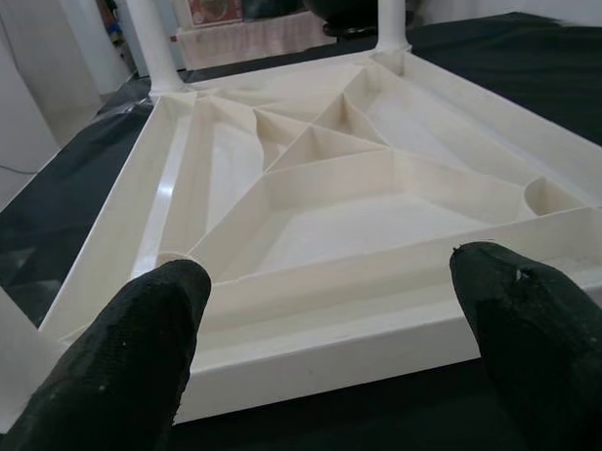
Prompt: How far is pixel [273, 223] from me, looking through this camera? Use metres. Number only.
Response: 0.264

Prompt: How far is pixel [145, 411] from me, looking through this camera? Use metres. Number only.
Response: 0.066

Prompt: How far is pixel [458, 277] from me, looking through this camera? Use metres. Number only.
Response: 0.096

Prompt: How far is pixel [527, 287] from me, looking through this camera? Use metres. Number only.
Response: 0.071

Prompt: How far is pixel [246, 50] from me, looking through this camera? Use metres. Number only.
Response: 1.120

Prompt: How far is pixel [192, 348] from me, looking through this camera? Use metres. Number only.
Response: 0.087

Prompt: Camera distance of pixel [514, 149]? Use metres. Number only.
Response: 0.248

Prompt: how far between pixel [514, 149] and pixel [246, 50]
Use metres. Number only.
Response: 1.022

